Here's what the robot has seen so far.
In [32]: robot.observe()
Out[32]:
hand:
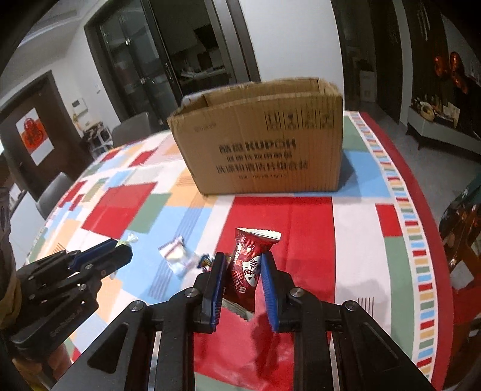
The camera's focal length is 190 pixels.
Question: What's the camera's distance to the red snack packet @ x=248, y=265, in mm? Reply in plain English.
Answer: Along the camera's viewing axis, the red snack packet @ x=248, y=265 is 117 millimetres out.

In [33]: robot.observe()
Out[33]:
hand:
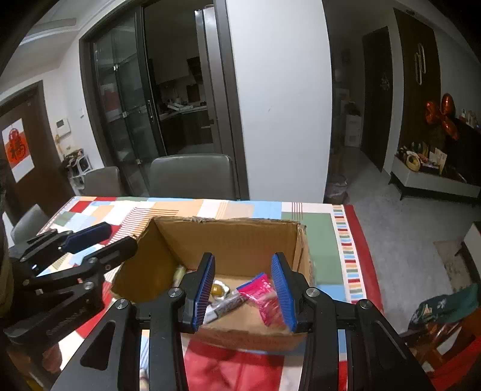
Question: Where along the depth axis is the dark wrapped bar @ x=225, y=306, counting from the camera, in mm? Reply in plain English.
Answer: The image puts the dark wrapped bar @ x=225, y=306 at a depth of 282 millimetres.

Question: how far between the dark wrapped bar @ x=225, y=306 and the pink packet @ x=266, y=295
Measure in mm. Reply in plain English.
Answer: The straight-line distance between the dark wrapped bar @ x=225, y=306 and the pink packet @ x=266, y=295 is 75 millimetres.

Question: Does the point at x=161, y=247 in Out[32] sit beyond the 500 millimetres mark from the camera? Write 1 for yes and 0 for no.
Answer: 0

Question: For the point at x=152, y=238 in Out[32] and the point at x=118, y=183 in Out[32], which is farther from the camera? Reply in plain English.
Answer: Between the point at x=118, y=183 in Out[32] and the point at x=152, y=238 in Out[32], the one that lies farther from the camera is the point at x=118, y=183 in Out[32].

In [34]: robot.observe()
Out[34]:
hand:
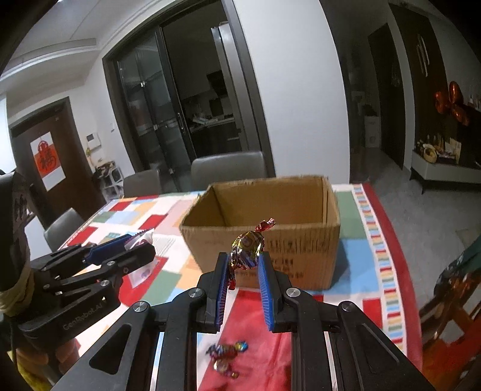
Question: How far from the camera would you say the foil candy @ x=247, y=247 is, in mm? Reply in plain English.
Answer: From the lens, the foil candy @ x=247, y=247 is about 126 millimetres away.

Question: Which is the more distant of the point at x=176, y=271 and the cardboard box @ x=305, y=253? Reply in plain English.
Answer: Comparing the cardboard box @ x=305, y=253 and the point at x=176, y=271, the more distant object is the point at x=176, y=271.

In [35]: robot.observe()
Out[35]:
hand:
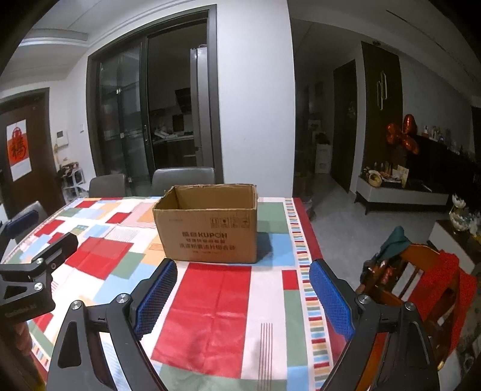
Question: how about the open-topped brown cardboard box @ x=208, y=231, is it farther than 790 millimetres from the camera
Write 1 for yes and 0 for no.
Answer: 0

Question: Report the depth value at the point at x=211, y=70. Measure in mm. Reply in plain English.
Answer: The distance between the lens and the point at x=211, y=70 is 1151 millimetres.

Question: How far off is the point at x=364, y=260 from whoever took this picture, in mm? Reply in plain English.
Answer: Relative to the camera, the point at x=364, y=260 sits at a depth of 1320 millimetres.

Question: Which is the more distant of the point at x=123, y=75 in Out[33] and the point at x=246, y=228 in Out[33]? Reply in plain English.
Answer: Out of the point at x=123, y=75 in Out[33] and the point at x=246, y=228 in Out[33], the one further from the camera is the point at x=123, y=75 in Out[33].

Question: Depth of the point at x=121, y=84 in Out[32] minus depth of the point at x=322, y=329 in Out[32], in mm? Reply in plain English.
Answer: The distance from the camera to the point at x=121, y=84 in Out[32] exceeds that to the point at x=322, y=329 in Out[32] by 1274 millimetres.

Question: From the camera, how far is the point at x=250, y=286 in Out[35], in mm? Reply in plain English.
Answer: The point at x=250, y=286 in Out[35] appears at a camera distance of 374 millimetres.

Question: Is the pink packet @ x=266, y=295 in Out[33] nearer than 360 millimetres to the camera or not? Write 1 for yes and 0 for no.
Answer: 1

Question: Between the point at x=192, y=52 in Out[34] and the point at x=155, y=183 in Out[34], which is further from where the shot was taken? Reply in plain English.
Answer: Measured from the camera, the farther of the point at x=155, y=183 in Out[34] and the point at x=192, y=52 in Out[34] is the point at x=192, y=52 in Out[34].

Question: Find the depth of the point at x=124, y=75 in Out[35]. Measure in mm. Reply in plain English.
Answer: The estimated depth of the point at x=124, y=75 in Out[35] from the camera is 1237 millimetres.

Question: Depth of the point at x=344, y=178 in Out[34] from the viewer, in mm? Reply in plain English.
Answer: The point at x=344, y=178 in Out[34] has a depth from the camera of 1275 millimetres.

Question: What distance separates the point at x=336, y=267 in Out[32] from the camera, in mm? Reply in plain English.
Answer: As far as I can tell, the point at x=336, y=267 in Out[32] is 189 millimetres from the camera.

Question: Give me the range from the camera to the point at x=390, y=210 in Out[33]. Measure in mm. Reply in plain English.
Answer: Measured from the camera, the point at x=390, y=210 in Out[33] is 1434 millimetres away.

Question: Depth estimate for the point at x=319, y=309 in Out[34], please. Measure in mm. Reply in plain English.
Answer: The distance from the camera to the point at x=319, y=309 in Out[34] is 67 millimetres.

